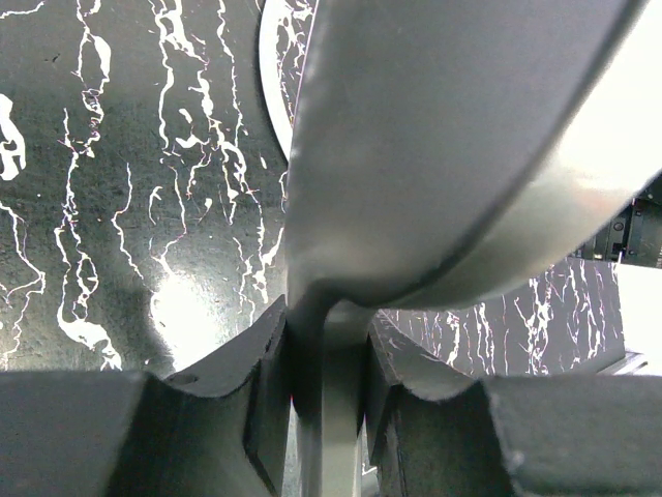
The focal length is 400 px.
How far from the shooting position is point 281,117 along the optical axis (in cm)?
33.8

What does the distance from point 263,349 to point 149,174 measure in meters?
0.240

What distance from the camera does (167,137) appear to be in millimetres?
296

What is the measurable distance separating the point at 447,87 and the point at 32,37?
30.5 cm

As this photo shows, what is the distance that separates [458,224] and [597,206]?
0.73 inches

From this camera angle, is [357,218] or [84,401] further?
[357,218]

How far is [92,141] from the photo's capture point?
0.269 metres

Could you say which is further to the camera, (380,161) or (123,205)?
(123,205)

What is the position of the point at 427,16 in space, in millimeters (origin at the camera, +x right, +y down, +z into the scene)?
(15, -37, 63)

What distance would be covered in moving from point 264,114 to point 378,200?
11.59 inches

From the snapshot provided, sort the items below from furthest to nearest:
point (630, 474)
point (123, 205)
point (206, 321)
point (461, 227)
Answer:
point (206, 321)
point (123, 205)
point (461, 227)
point (630, 474)

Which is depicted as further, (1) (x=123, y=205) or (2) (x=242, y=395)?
(1) (x=123, y=205)

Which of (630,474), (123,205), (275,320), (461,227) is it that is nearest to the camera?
(630,474)

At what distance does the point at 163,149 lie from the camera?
294 mm

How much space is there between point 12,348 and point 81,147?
132 mm

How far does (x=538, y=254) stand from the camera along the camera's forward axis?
60 mm

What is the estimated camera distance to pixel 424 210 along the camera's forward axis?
0.217 feet

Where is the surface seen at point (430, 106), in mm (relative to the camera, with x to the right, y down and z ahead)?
(16, -23, 64)

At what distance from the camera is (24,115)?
0.818 feet

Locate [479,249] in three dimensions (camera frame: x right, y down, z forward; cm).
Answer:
(2.2, 0.0, 6.0)

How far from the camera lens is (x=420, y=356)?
9.0 centimetres

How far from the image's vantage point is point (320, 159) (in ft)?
0.292

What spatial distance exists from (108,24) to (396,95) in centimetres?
29.9
